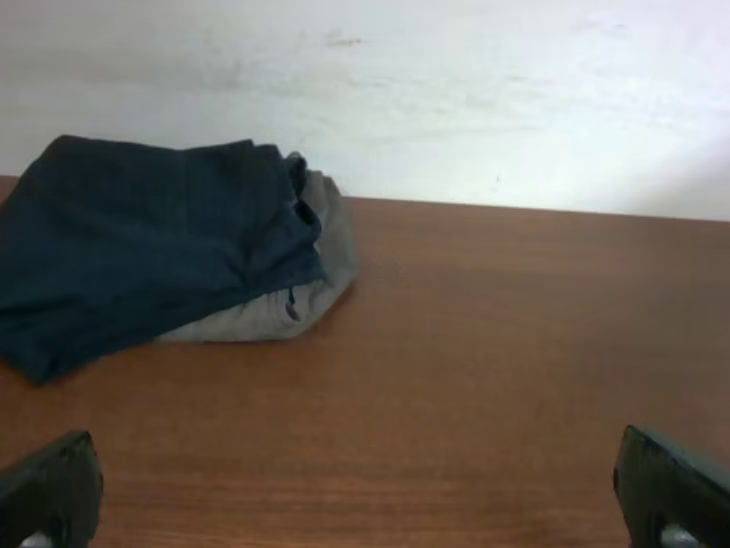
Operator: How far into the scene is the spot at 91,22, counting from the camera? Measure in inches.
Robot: Approximately 20.8in.
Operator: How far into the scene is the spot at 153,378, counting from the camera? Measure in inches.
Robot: Approximately 13.8in.
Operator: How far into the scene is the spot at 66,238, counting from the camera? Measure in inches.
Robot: Approximately 15.5in.
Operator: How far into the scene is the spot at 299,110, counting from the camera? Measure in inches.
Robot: Approximately 22.5in.
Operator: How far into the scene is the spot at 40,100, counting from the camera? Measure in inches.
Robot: Approximately 22.4in.
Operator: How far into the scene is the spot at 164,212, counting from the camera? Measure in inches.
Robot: Approximately 17.1in.
